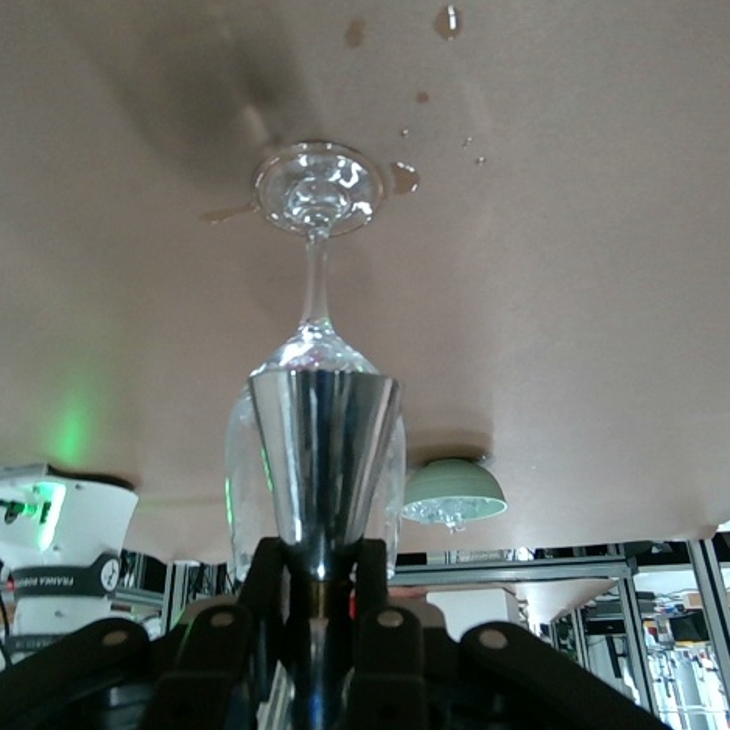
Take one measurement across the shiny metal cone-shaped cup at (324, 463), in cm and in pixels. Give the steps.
True size ≈ 4.8 cm
Endpoints: (324, 372), (324, 579)
Apparent size = 579 - 372 = 207 px
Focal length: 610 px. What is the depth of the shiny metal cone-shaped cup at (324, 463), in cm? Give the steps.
Depth = focal length · true size / apparent size = 610 · 4.8 / 207 = 14.1 cm
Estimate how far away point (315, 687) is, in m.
0.130
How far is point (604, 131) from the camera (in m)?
0.288
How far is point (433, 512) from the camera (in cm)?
77.6
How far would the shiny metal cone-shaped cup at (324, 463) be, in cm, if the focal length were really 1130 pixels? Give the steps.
Depth = focal length · true size / apparent size = 1130 · 4.8 / 207 = 26.2 cm
